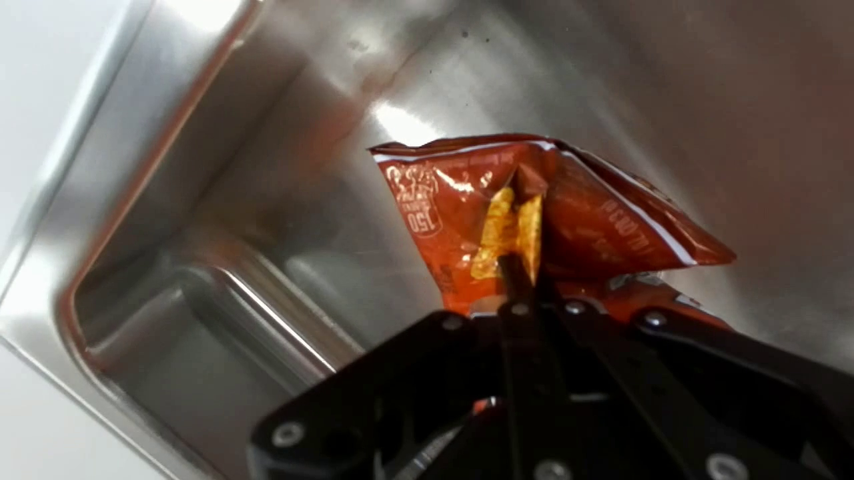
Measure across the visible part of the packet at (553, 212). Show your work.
Physical size ≈ 4.8 cm
Endpoints: (541, 136), (566, 290)
Apparent size = √((566 - 541)² + (290 - 136)²) = 156 px
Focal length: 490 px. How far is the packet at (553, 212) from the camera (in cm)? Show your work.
Distance from the camera = focal length × physical size / apparent size = 490 × 4.8 / 156 = 15.1 cm
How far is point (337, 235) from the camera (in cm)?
28.5
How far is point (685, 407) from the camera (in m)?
0.08
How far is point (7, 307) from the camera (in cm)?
23.1
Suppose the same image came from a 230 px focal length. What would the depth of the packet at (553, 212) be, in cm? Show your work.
Distance from the camera = focal length × physical size / apparent size = 230 × 4.8 / 156 = 7.1 cm
